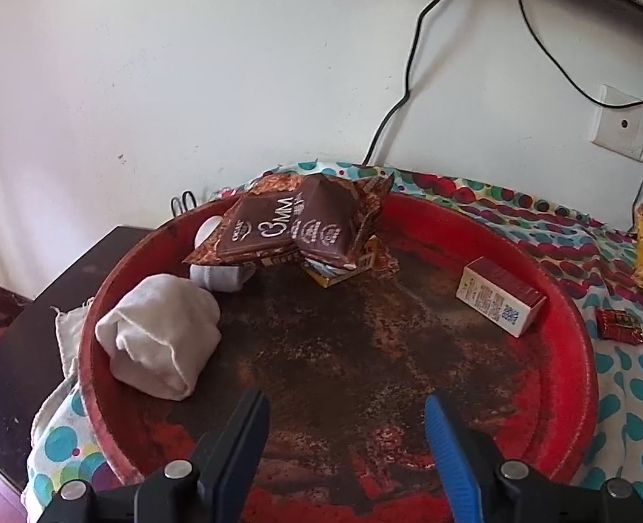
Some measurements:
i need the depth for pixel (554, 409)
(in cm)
18.5
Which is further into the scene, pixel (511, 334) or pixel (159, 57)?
pixel (159, 57)
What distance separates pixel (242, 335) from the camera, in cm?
24.0
